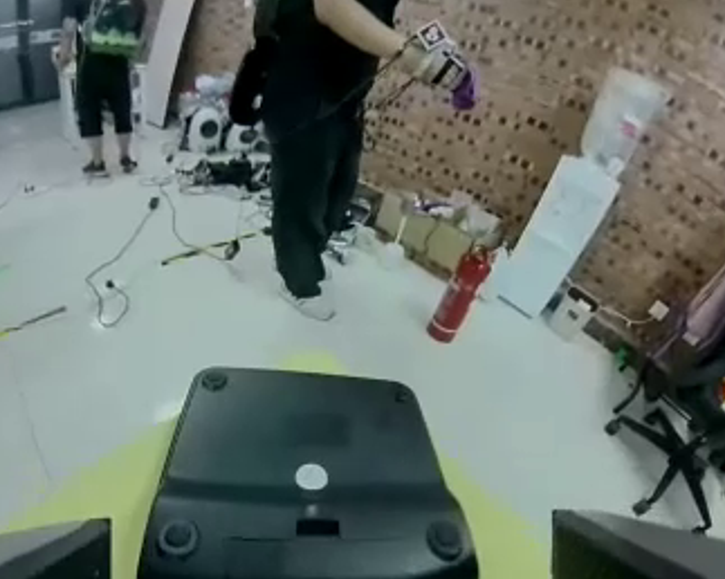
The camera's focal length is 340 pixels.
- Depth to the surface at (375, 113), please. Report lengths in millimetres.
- 2425 millimetres
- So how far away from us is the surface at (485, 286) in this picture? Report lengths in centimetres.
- 185.6 centimetres
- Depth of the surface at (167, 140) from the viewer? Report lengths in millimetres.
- 3130 millimetres
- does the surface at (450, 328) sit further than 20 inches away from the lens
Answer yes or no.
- Yes
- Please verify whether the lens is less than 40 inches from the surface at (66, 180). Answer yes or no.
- No
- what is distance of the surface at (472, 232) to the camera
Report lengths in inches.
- 73.3 inches
